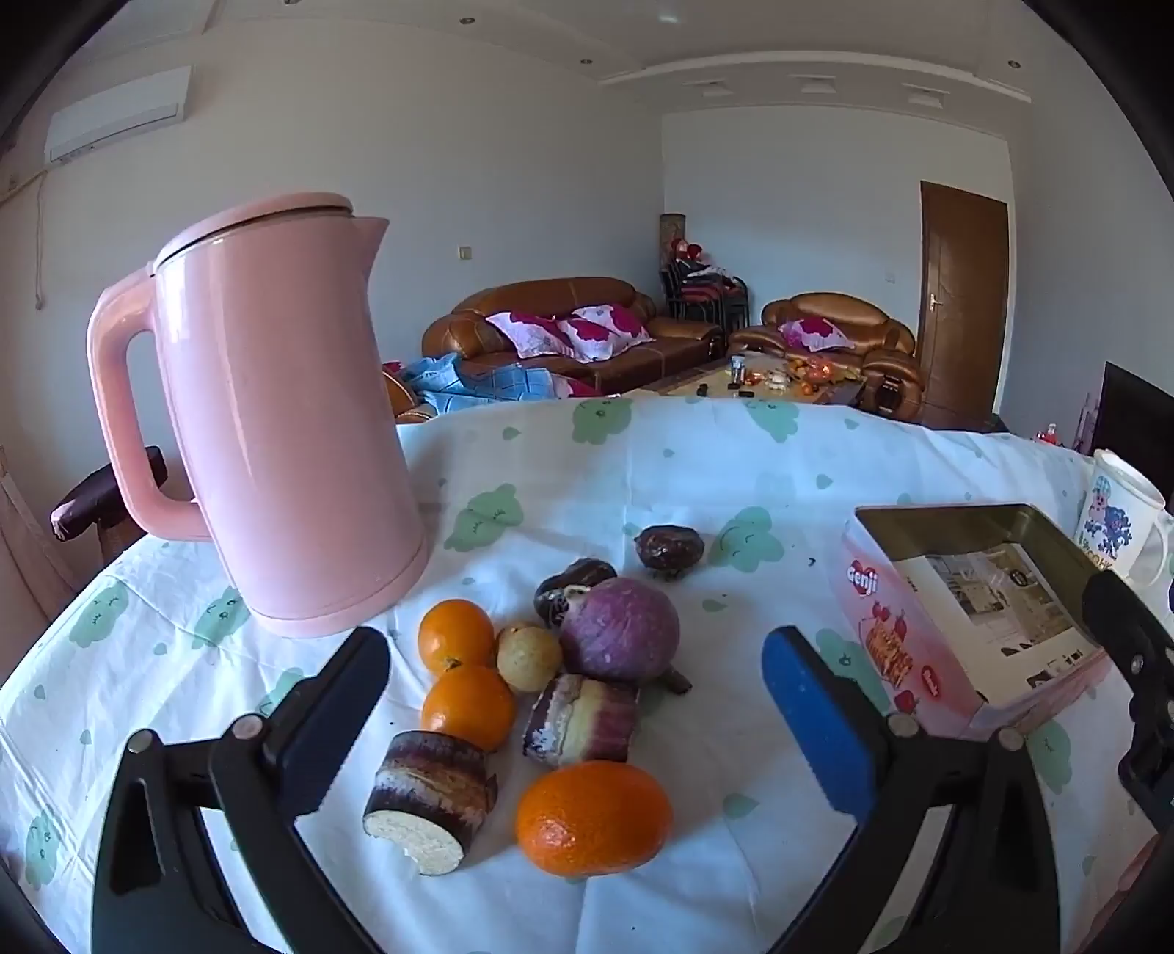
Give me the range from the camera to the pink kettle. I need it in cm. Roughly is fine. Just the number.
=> 18
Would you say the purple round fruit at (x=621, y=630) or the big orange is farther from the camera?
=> purple round fruit
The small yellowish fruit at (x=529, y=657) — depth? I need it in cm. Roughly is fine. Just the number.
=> 16
